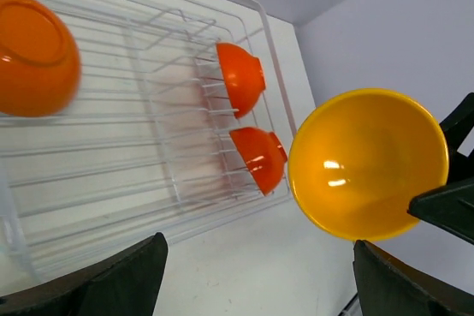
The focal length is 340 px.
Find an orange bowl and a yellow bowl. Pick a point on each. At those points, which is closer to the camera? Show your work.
Orange bowl: at (240, 68), depth ~ 46.8 cm
Yellow bowl: at (370, 151), depth ~ 25.7 cm
Depths: 25.7 < 46.8
Closer to the camera: yellow bowl
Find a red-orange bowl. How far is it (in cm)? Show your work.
Position in the image: (261, 151)
Edges: (248, 126), (279, 183)
Size in the image = sqrt((279 - 248)**2 + (183 - 126)**2) = 65 px
True size ~ 9.4 cm
Distance = focal length * true size / size in the image = 340 * 9.4 / 65 = 49.2 cm
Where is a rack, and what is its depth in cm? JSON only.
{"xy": [139, 159], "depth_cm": 43.6}
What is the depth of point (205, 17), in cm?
58.0
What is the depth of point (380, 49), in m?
0.770
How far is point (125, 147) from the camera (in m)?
0.422
